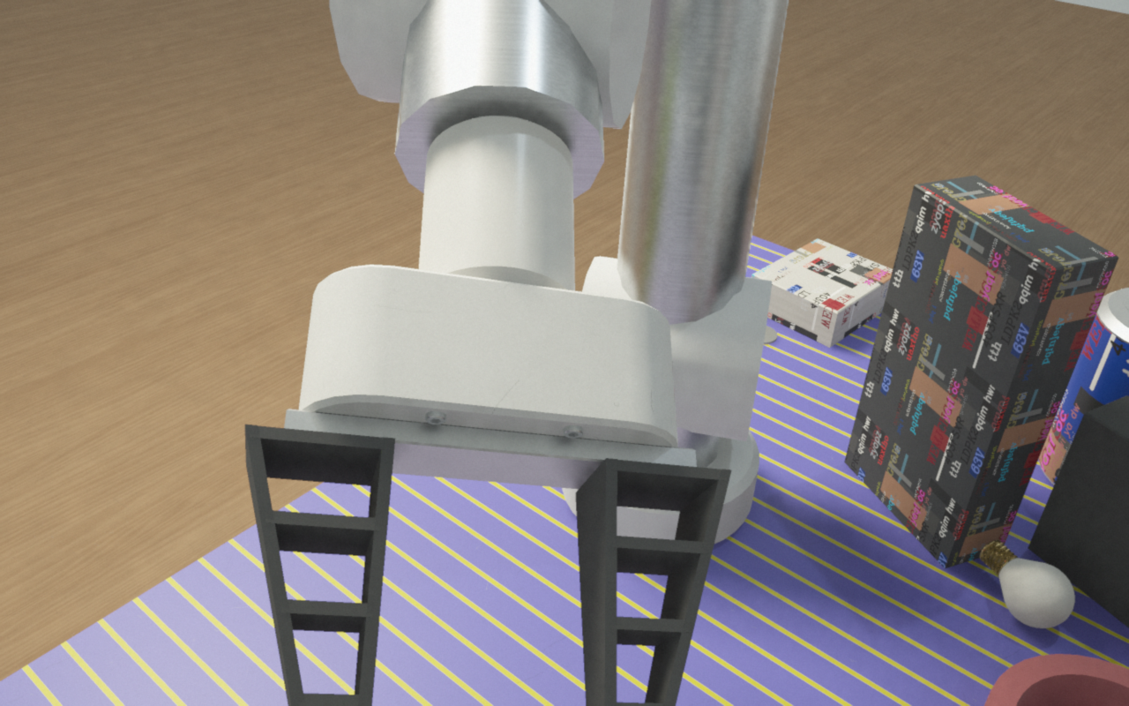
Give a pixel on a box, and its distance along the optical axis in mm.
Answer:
(825, 291), 671 mm

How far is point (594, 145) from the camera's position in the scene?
0.932ft

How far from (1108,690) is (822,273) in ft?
1.138

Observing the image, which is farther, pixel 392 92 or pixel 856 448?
pixel 856 448

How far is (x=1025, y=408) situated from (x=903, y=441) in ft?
0.248

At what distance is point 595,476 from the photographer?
0.245 m

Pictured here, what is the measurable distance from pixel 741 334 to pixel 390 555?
21.0 centimetres

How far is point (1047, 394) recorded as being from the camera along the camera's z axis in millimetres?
445

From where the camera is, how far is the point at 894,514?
527 millimetres

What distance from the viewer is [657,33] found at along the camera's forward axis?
0.403 meters

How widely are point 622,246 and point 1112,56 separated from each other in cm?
403.0

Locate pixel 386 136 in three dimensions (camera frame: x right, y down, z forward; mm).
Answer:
(-524, -638, 2843)

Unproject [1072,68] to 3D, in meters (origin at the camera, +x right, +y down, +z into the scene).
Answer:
(1.889, -1.059, 3.589)

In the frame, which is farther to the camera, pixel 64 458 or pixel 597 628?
pixel 64 458

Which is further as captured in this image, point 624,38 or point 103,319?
point 103,319

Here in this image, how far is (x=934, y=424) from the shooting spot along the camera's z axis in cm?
48.3

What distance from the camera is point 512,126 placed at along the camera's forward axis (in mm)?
267

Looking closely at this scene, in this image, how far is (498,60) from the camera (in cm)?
26.6
